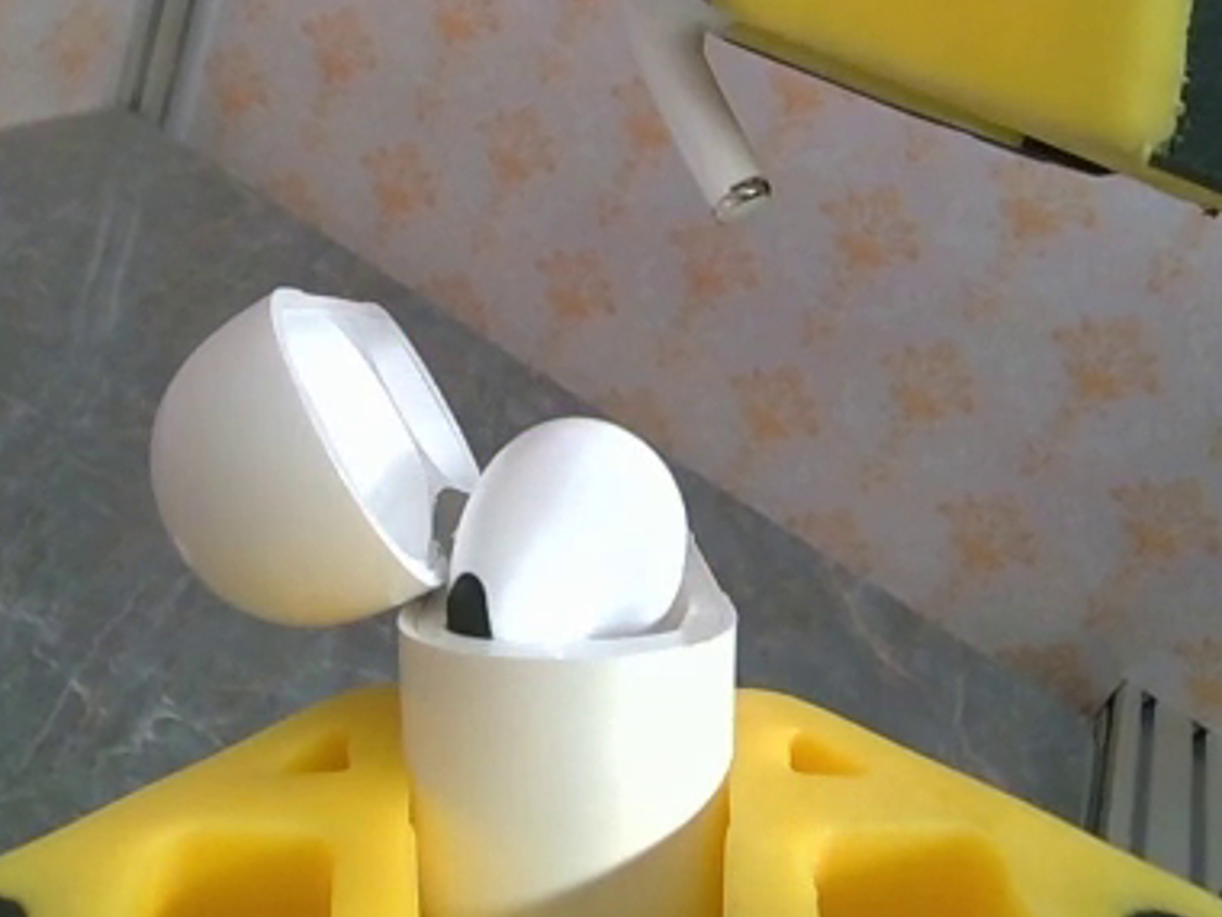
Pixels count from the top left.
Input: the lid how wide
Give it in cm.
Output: 2.1cm.
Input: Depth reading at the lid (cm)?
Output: 7.2cm.
